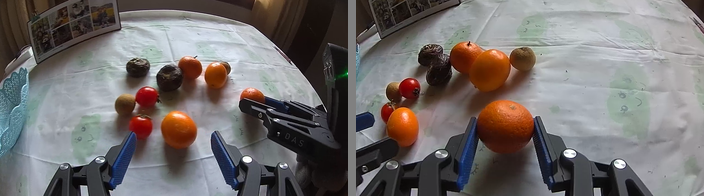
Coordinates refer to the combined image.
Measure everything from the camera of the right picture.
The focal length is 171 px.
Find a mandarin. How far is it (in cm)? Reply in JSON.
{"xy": [506, 130], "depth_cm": 10.2}
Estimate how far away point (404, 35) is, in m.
0.37
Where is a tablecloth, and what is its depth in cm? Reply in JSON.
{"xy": [590, 28], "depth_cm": 21.0}
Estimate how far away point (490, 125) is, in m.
0.10
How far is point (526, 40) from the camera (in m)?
0.22
